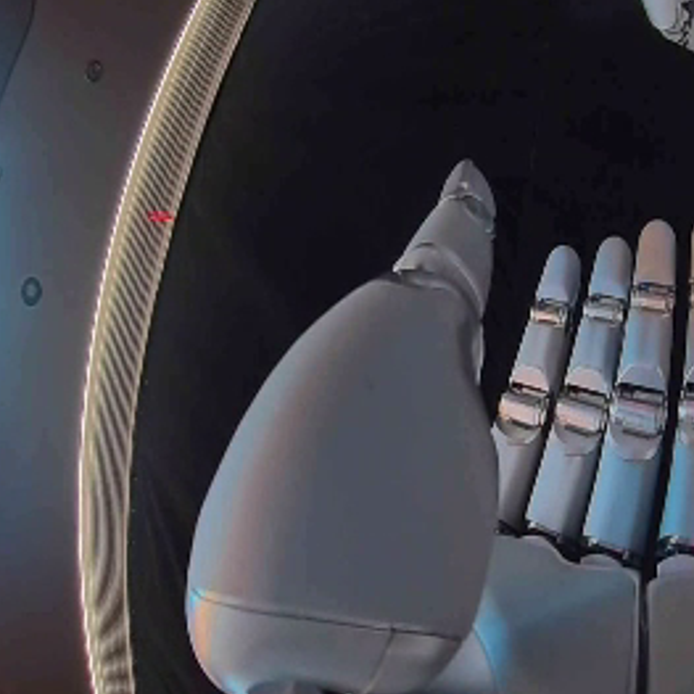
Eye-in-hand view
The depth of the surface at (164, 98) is 1243 millimetres.
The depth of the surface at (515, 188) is 632 millimetres.
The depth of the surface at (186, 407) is 1093 millimetres.
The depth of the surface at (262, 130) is 1106 millimetres.
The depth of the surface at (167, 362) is 1188 millimetres.
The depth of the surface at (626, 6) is 523 millimetres.
